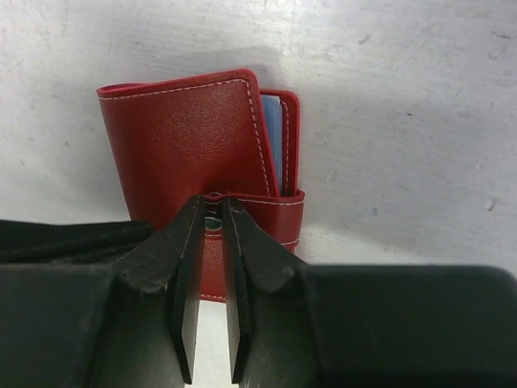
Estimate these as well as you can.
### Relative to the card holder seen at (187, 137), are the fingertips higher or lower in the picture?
lower

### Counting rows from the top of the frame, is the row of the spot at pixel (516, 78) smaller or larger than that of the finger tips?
smaller

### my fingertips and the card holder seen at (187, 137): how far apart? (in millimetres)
roughly 29 millimetres

